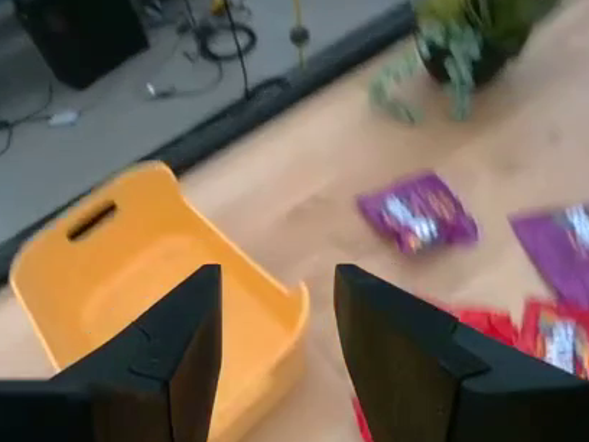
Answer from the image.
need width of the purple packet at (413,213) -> Roughly 6.2 centimeters.
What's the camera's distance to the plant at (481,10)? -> Roughly 37.6 centimeters.
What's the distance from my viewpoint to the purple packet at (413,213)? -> Roughly 34.4 centimeters.
